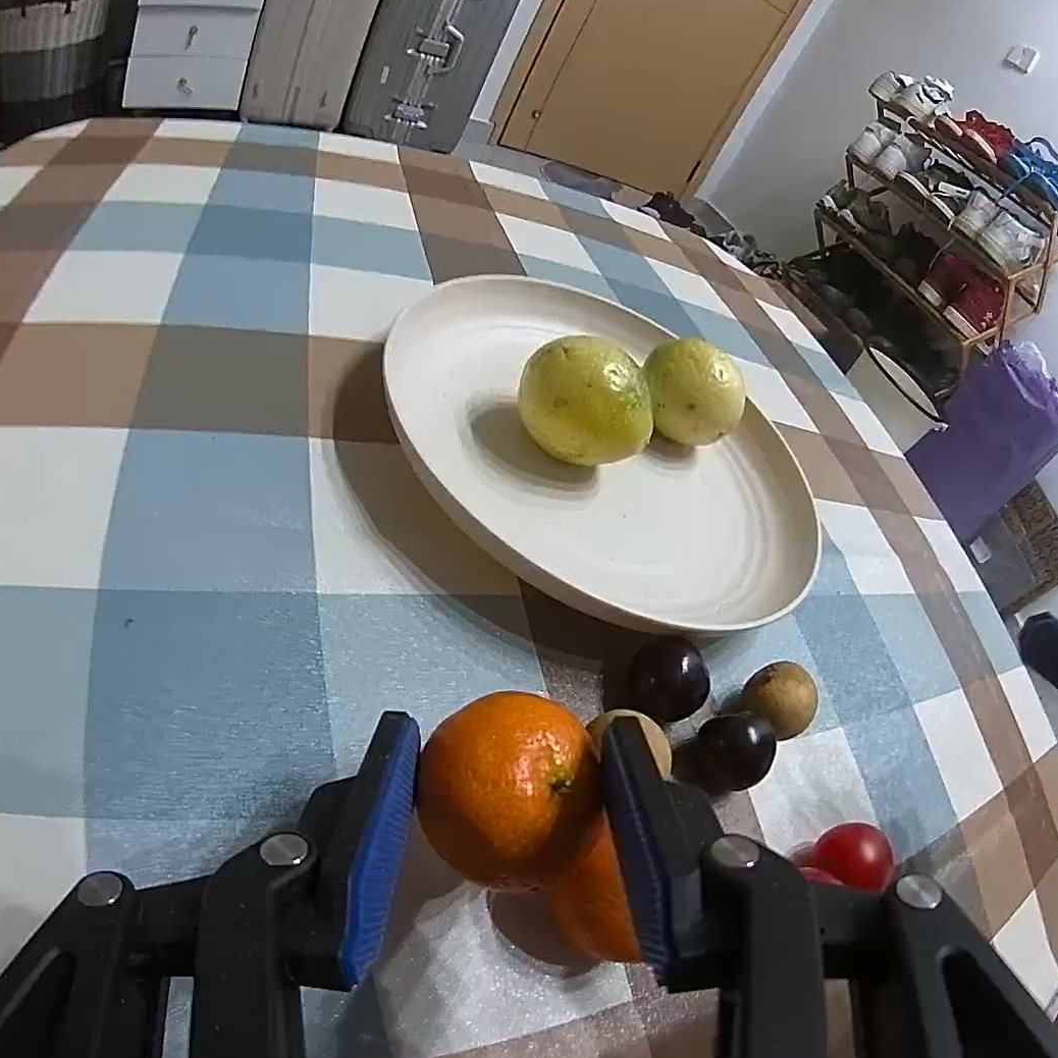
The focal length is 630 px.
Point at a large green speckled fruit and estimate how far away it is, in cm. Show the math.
Location: (586, 402)
Edges: (518, 405), (650, 395)
Size in the image = sqrt((650 - 518)**2 + (405 - 395)**2) = 132 px
Physical size ~ 6.3 cm
Distance = focal length * physical size / size in the image = 630 * 6.3 / 132 = 30.1 cm
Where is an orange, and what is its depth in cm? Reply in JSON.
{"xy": [513, 770], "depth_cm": 11.0}
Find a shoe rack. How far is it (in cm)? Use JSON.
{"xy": [932, 218], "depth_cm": 145.2}
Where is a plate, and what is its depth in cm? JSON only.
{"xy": [705, 540], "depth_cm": 32.6}
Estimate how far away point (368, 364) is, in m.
0.317
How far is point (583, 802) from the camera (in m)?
0.112
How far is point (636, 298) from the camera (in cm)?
50.9
